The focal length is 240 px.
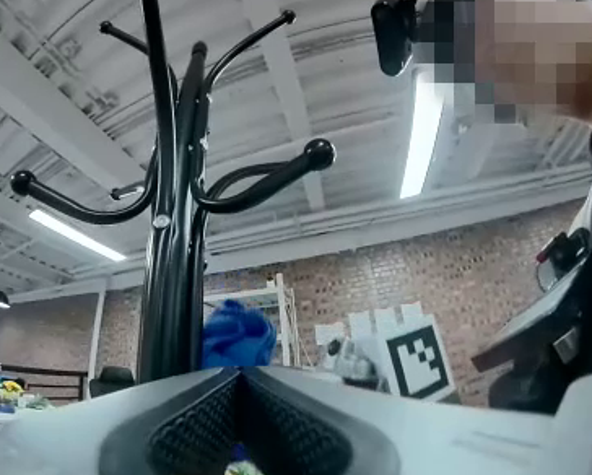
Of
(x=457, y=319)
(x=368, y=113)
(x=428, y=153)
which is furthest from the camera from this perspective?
(x=457, y=319)

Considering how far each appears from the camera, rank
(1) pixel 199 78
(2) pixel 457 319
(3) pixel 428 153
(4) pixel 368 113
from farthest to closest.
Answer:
(2) pixel 457 319 → (4) pixel 368 113 → (3) pixel 428 153 → (1) pixel 199 78

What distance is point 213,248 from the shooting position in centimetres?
289.1

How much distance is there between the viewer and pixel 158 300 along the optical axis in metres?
0.15

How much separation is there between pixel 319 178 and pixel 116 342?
3504 millimetres

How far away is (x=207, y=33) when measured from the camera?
46.85 inches

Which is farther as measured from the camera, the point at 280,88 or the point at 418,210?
the point at 418,210

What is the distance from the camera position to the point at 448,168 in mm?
2687

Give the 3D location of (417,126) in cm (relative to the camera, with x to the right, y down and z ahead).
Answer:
(74.6, -65.6, 141.2)

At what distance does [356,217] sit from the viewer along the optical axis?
8.933ft

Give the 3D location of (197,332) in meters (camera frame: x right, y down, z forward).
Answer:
(-0.068, 0.069, 0.159)

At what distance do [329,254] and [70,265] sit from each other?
4273mm

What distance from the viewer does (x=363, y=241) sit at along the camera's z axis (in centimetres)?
293.6

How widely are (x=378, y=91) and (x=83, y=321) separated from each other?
4.90 meters

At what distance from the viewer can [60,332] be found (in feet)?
9.36

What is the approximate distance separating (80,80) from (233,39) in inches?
44.04

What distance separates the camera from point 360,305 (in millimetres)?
2642

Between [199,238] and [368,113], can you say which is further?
[368,113]

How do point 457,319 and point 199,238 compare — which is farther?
point 457,319

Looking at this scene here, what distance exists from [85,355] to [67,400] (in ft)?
2.50

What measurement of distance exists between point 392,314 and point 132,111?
120.11 inches

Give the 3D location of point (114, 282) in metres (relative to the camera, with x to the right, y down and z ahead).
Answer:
(-2.865, 0.731, 3.208)

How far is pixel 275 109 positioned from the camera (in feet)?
5.98
